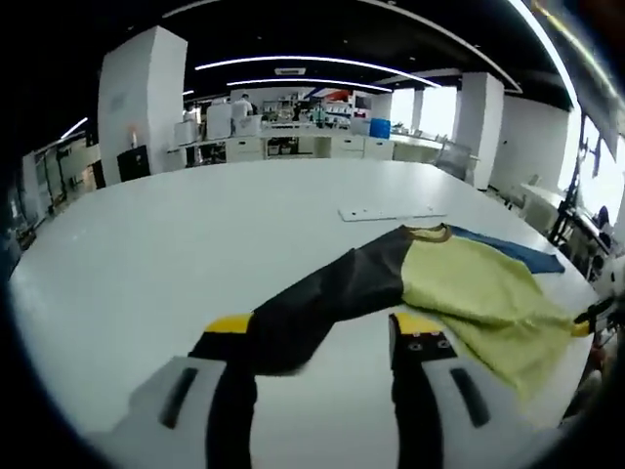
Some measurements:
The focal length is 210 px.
How far is the spot at pixel (376,95) from me, looking through this camera?
=> 5.54 m.
Find the real distance, not the image one, between the spot at pixel (424,158) and the spot at pixel (362,244).
=> They're about 3.08 m apart.
Would you say the spot at pixel (264,58) sits under 6 m away from the camera?
=> Yep
